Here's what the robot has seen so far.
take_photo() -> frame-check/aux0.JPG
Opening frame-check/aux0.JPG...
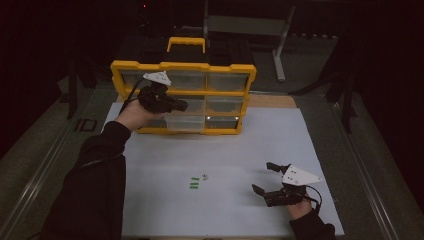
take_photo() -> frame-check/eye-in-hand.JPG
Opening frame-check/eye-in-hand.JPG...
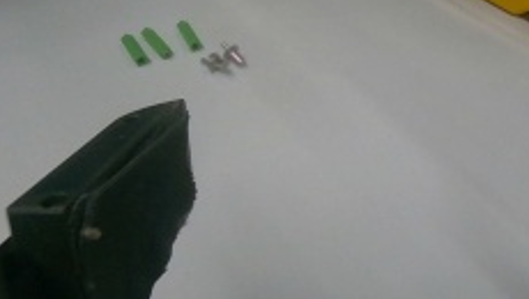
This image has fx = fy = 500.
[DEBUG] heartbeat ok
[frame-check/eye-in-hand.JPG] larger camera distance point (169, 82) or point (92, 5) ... point (92, 5)
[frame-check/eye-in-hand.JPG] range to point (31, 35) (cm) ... 29.6
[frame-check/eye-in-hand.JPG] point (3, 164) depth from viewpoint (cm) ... 23.1
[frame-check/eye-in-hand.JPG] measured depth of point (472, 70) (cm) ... 25.4
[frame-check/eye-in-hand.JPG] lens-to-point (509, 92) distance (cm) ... 23.8
